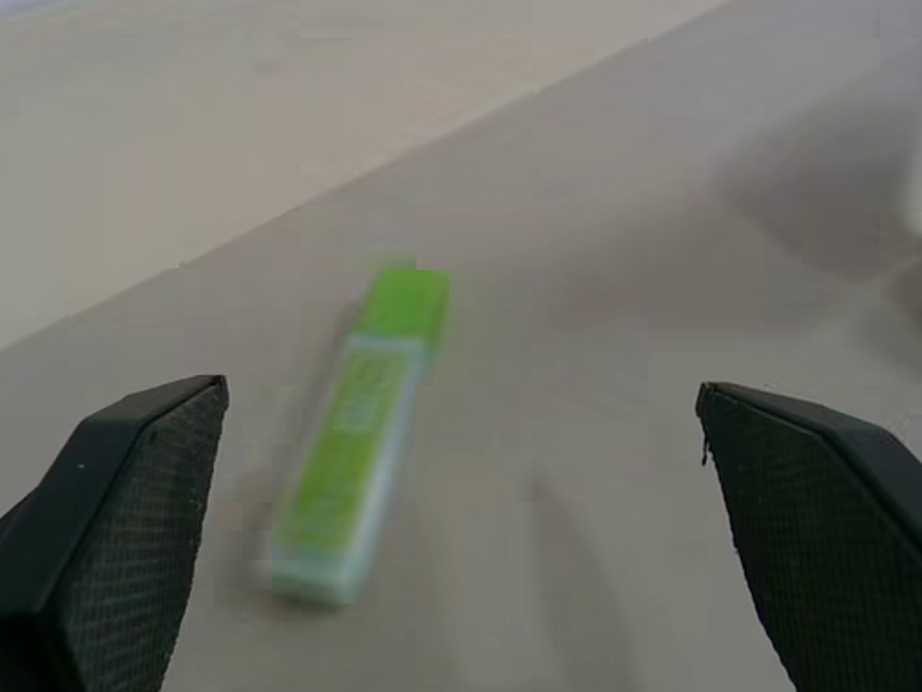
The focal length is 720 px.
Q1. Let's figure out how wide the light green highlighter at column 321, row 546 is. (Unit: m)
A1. 0.021

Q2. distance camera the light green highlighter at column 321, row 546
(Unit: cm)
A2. 15.5

